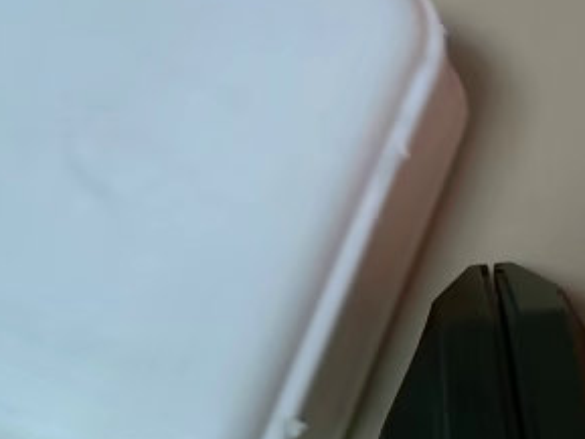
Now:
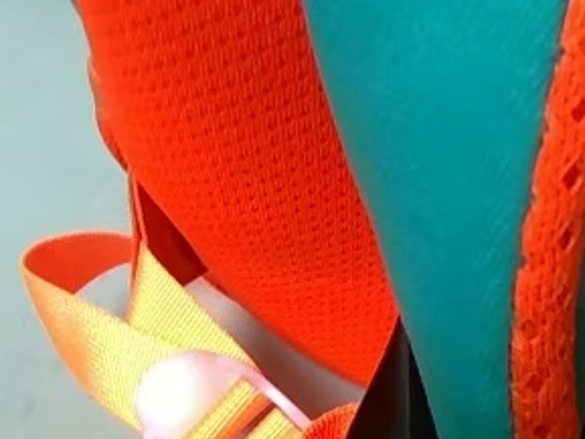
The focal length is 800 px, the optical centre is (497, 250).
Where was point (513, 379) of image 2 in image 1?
moved
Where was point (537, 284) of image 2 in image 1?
moved
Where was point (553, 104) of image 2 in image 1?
moved
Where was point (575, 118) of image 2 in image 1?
moved
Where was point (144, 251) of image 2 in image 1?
out of view
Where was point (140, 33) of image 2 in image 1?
out of view
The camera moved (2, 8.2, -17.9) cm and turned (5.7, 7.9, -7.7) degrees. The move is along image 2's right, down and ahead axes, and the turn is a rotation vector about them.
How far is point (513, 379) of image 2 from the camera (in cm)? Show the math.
Same point in image 1: it moved, so can't triangulate
Depth by eye ≈ 7.5 cm
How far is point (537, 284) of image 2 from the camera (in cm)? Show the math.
Same point in image 1: it moved, so can't triangulate
Depth by eye ≈ 6.9 cm
